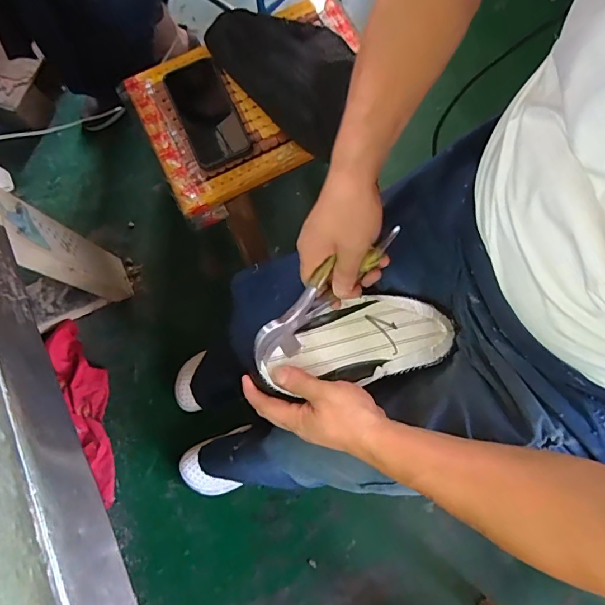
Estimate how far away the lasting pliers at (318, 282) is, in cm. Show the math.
Opposite edges: (382, 238), (266, 363)
Actual span across the view ≈ 16.9 cm
Span in the image = sqrt((382 - 266)^2 + (363 - 238)^2) = 171 px
Focal length ≈ 440 px
Distance from the camera = focal length * actual span / span in the image = 440 * 16.9 / 171 = 43.5 cm
